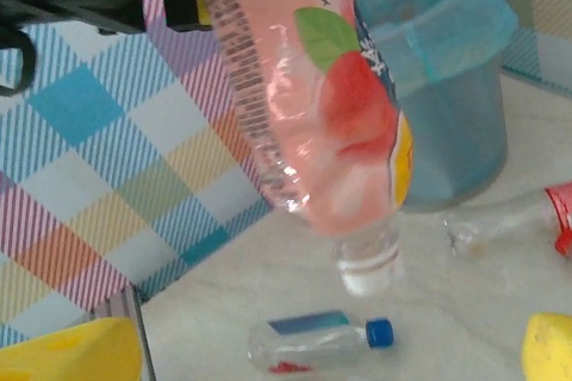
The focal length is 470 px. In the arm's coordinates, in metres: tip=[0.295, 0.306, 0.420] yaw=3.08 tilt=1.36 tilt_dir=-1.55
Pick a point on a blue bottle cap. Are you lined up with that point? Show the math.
Blue bottle cap: at (379, 329)
Spot straight below the gripper: below the image
Gap right in the image ≈ -0.079 m
Gap up in the image ≈ 0.226 m
Image right, in the arm's axes = (cos(yaw), sin(yaw)) = (cos(3.08), sin(3.08)) = (-0.998, 0.062)
Image up, in the arm's axes = (-sin(yaw), cos(yaw)) = (-0.062, -0.998)
Move = gap right × image right + gap up × image up = -0.079 × (-0.998, 0.062) + 0.226 × (-0.062, -0.998) = (0.065, -0.230) m
Goal = tip + move = (0.295, 0.306) + (0.065, -0.230) = (0.360, 0.076) m
Length of the move = √(0.065² + (-0.230)²) = 0.239 m
Lined up (within 0.02 m)? 0.239 ≥ 0.02, so no
